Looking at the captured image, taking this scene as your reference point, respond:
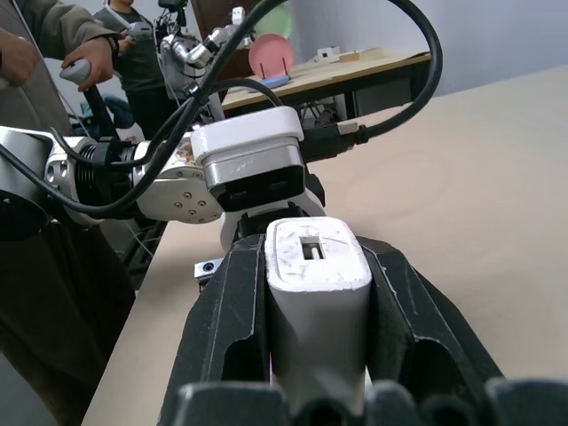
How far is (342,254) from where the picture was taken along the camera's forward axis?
7.6cm

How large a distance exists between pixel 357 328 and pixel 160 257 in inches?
11.91

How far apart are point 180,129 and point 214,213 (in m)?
0.115

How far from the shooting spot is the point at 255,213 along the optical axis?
187 mm

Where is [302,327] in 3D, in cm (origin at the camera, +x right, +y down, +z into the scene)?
(0.5, 2.3, 6.9)

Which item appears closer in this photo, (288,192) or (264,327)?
(264,327)

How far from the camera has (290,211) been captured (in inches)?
7.53

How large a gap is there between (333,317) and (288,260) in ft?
0.049

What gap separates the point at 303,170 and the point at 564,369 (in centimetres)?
15.4

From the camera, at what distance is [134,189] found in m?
0.173

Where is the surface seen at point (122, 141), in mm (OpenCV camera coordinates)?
(-117, -53, 261)

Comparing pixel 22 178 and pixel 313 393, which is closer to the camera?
pixel 313 393

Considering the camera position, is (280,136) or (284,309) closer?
(284,309)

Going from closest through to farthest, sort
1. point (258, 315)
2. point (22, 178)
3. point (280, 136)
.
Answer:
point (258, 315) → point (280, 136) → point (22, 178)

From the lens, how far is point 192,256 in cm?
33.4

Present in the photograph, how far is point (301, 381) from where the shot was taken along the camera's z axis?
0.076 m

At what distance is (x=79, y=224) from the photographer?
264 mm

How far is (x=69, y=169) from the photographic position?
243 millimetres

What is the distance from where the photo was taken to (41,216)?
247 millimetres

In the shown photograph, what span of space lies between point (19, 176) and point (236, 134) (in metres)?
0.189

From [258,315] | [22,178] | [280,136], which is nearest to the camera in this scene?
[258,315]

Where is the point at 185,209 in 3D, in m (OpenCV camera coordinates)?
(-0.070, -0.002, 0.261)
